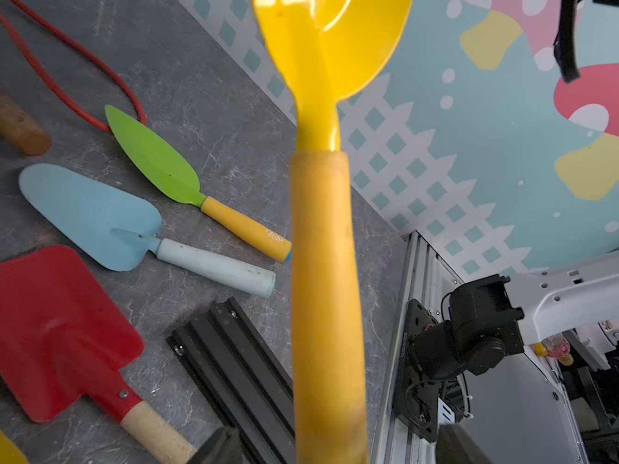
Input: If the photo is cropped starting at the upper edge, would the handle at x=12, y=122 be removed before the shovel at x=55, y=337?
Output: Yes.
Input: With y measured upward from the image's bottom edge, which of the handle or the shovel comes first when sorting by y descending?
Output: The handle.
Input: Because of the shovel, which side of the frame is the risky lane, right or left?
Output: Left.
